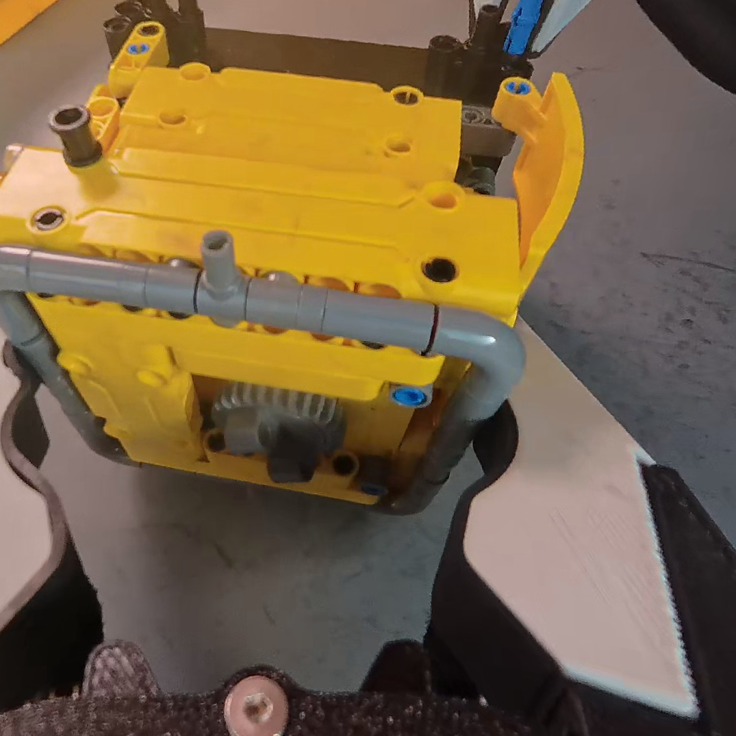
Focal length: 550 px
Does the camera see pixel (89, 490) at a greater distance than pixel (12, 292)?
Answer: yes
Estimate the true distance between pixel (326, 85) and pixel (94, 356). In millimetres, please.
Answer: 76 millimeters
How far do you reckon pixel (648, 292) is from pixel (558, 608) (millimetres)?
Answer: 160 millimeters
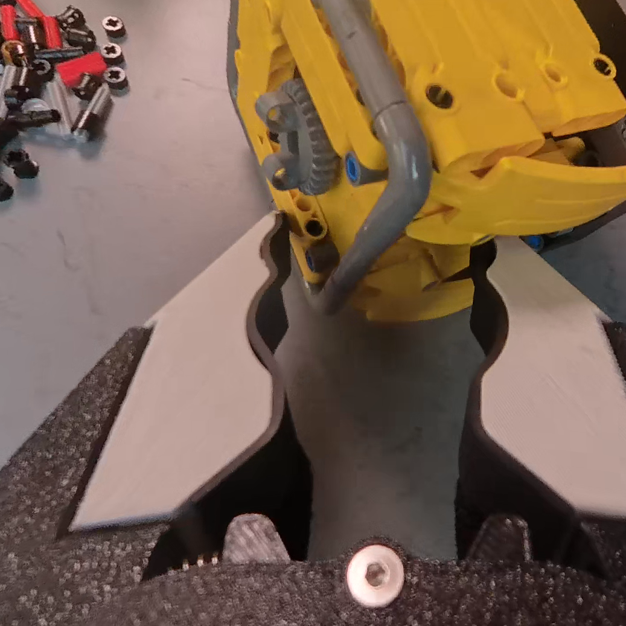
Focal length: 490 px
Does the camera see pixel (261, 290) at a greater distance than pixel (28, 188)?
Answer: no
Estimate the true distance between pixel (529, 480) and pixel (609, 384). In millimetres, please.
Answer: 24 millimeters
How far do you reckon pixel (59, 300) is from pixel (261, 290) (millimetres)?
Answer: 91 millimeters
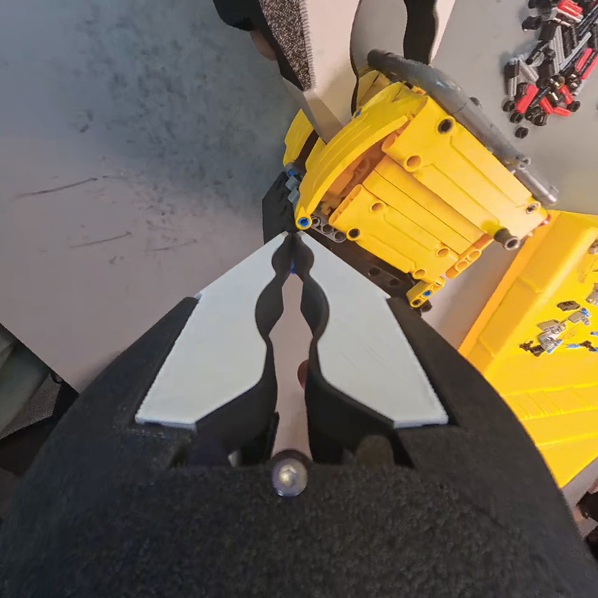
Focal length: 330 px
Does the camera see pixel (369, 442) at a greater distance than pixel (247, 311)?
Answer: no
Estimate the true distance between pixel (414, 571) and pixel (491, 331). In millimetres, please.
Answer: 320 millimeters
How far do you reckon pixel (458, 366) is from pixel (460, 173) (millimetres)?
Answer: 90 millimeters
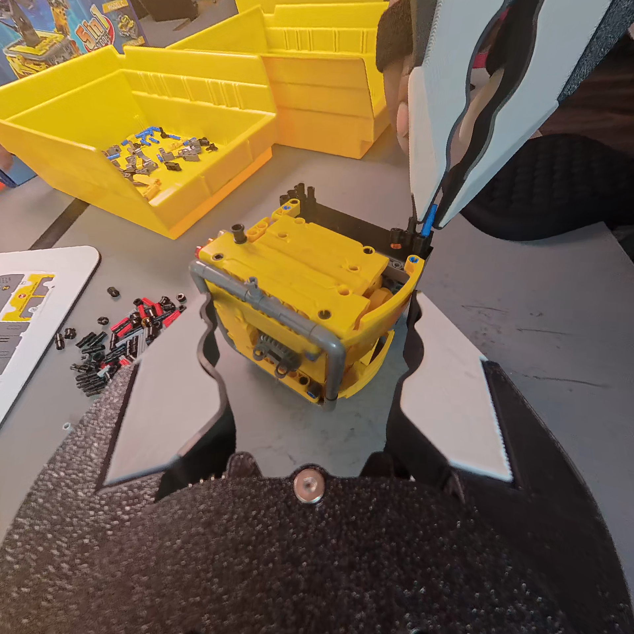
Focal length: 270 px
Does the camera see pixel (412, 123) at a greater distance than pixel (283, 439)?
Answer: no
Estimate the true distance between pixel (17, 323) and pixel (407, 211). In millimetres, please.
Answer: 391 millimeters
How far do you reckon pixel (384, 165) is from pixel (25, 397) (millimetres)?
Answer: 424 millimeters
